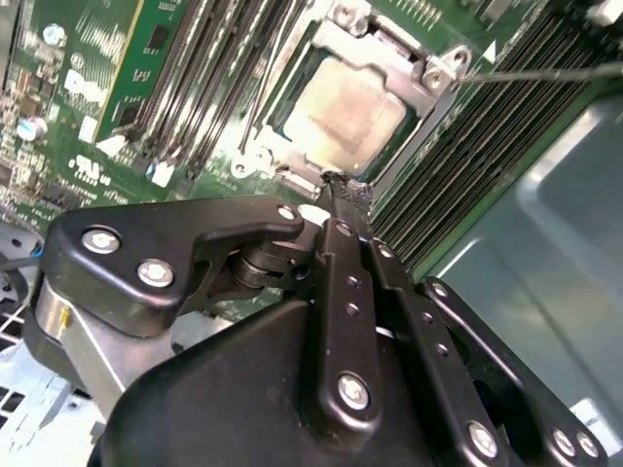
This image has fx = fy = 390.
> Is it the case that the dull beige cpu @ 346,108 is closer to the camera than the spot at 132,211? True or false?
false
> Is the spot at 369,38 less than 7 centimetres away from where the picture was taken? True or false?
false
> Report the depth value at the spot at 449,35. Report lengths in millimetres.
158 millimetres
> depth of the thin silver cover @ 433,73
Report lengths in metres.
0.160 metres
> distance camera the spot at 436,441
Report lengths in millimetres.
67 millimetres
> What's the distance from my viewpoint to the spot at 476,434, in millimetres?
65 millimetres
